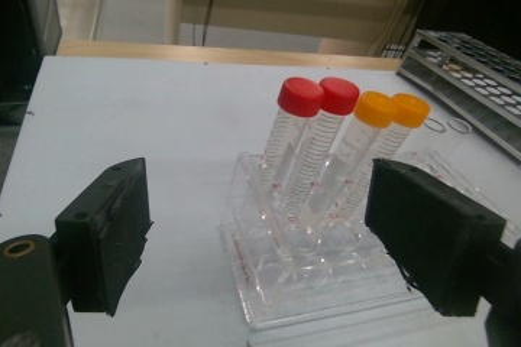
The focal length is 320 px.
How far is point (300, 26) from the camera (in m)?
1.629
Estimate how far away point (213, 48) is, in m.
0.531
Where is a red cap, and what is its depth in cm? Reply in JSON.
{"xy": [301, 96], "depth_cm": 14.4}
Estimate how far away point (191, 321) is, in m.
0.186
